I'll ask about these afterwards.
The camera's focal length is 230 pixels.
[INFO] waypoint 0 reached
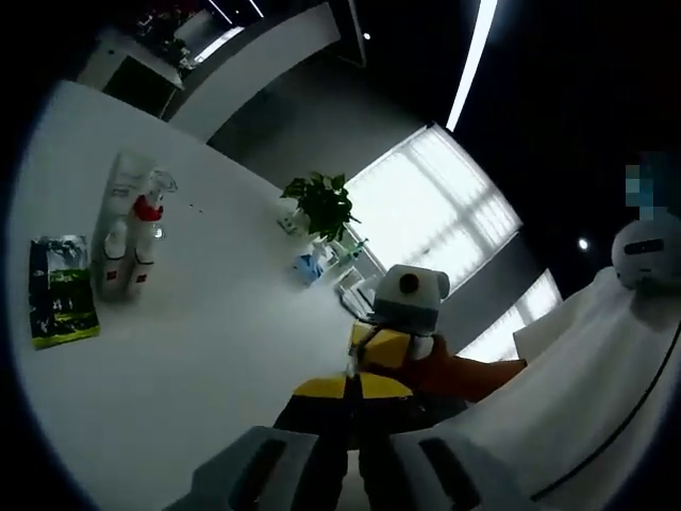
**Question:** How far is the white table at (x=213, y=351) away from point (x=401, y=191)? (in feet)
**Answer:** ~8.0 feet.

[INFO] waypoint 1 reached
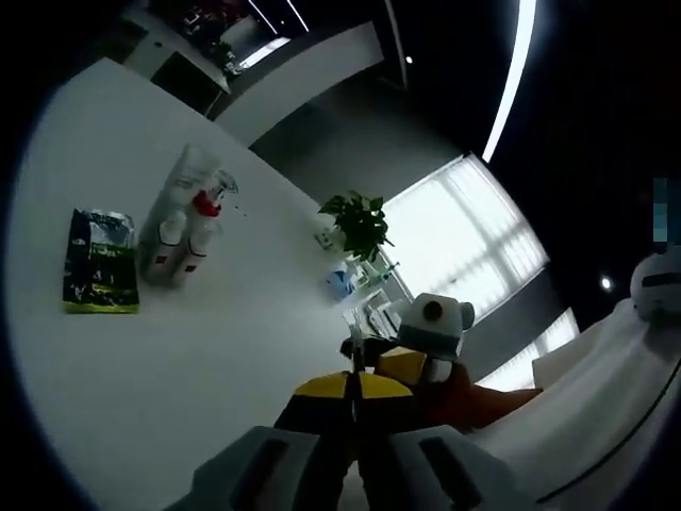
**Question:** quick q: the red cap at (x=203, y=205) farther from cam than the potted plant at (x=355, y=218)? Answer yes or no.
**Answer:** No.

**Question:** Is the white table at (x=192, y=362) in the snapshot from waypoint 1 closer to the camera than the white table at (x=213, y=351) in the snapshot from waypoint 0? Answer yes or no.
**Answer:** Yes.

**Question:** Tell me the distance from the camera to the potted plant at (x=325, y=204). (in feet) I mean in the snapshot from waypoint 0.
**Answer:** ~3.3 feet.

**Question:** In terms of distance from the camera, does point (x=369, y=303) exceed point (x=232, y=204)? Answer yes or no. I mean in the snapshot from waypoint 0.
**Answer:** Yes.

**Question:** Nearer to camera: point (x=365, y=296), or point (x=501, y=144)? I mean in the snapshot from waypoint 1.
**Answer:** Point (x=365, y=296).

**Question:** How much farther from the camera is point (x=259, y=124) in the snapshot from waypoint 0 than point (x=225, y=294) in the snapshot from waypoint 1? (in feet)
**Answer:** 7.1 feet.

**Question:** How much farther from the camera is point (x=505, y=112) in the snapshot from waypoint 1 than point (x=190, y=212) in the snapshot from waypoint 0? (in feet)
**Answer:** 2.3 feet.

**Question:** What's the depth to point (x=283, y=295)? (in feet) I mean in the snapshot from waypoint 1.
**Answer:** ~1.7 feet.

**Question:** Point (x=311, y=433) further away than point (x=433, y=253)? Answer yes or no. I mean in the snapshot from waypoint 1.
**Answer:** No.

